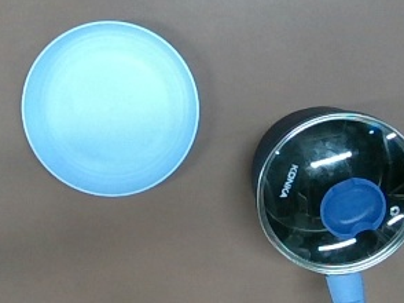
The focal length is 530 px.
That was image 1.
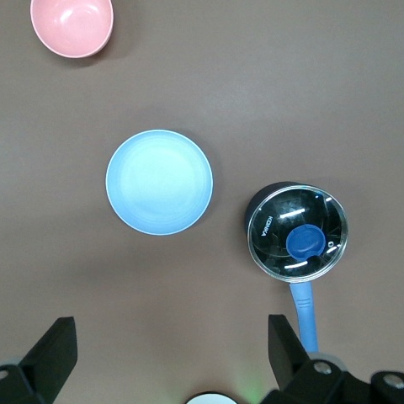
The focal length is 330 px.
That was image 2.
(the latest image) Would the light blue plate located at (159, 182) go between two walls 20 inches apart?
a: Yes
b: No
a
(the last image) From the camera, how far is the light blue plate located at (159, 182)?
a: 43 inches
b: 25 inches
b
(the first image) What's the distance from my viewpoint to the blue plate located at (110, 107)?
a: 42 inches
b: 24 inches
b
